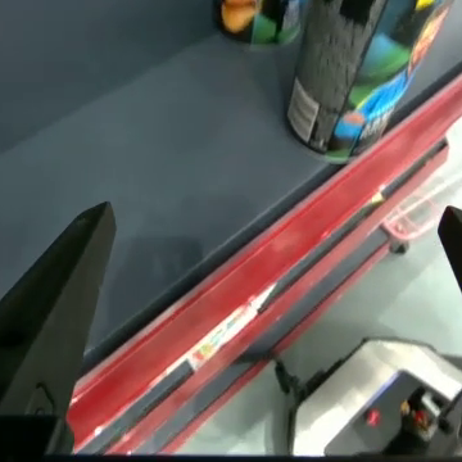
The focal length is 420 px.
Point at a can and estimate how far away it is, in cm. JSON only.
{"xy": [367, 36], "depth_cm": 19.3}
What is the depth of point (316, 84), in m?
0.23
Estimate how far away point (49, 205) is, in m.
0.25
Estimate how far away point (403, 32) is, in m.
0.19
